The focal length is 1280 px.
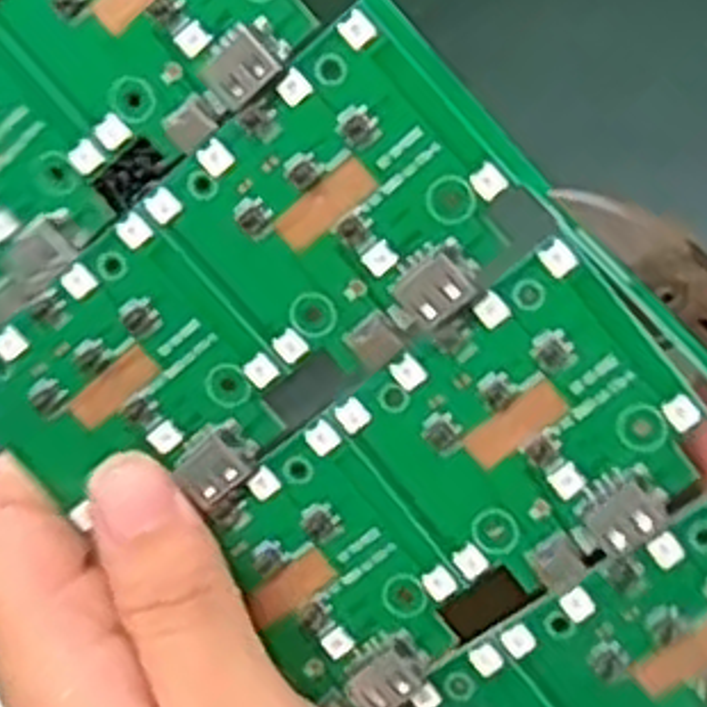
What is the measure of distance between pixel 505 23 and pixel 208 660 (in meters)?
0.232

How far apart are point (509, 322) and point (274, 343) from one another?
0.047m

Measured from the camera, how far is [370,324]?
249mm

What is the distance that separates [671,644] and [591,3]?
0.736ft

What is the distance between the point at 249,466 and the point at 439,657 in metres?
0.054

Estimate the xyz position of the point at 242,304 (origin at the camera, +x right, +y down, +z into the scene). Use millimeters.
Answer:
(-22, -10, 254)

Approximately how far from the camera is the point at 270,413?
26.0cm

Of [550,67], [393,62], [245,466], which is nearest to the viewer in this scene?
[393,62]

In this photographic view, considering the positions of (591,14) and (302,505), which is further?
(591,14)

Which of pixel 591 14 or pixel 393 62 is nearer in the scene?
pixel 393 62

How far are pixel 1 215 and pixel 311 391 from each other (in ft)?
0.243

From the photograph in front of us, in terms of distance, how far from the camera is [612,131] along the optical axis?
388 millimetres

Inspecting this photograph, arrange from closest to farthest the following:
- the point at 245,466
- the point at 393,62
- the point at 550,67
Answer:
the point at 393,62 → the point at 245,466 → the point at 550,67

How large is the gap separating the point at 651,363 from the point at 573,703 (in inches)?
2.77

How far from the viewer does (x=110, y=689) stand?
0.817ft

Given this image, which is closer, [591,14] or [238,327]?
[238,327]

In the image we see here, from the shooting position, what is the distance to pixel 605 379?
242 mm

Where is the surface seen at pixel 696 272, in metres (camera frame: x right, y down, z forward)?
(0.065, -0.015, 0.239)

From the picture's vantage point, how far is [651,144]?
0.387 meters

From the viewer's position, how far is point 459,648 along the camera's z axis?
26.2cm

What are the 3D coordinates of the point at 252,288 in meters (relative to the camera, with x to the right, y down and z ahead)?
(-0.020, -0.013, 0.252)

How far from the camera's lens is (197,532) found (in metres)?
0.262

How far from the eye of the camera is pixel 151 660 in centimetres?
25.1
